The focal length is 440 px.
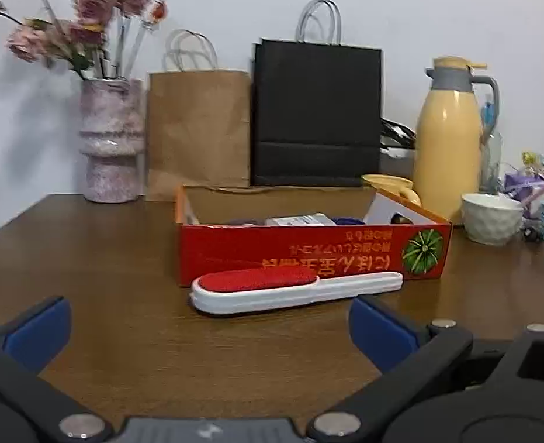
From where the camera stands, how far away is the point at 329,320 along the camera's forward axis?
1.346ft

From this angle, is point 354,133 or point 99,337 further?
point 354,133

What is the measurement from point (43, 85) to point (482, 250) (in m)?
0.913

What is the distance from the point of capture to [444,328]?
0.102 metres

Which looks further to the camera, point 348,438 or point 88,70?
point 88,70

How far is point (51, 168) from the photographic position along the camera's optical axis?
2.844ft

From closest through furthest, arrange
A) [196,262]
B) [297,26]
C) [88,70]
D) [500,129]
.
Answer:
1. [196,262]
2. [88,70]
3. [297,26]
4. [500,129]

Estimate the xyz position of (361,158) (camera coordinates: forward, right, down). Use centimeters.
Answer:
(84.9, 18.0, -12.1)

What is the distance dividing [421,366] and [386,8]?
3.222ft

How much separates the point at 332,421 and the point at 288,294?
355 millimetres

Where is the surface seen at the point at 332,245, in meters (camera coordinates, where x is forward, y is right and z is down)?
(0.477, 0.067, 0.026)

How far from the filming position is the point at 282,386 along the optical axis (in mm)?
305

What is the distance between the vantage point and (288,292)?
1.366 ft

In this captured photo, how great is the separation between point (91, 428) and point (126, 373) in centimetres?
26.9

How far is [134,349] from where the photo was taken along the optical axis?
336 mm

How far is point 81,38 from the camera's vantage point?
638 millimetres

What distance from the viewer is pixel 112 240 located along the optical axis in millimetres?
589

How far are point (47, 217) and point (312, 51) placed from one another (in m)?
0.578

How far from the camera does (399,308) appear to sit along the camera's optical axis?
43.9 cm

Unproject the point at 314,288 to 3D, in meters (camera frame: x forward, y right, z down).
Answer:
(0.428, 0.042, 0.066)

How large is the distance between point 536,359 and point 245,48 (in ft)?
2.896

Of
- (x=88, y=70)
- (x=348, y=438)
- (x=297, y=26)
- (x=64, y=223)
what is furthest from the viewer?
(x=297, y=26)

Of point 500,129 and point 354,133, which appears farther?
point 500,129
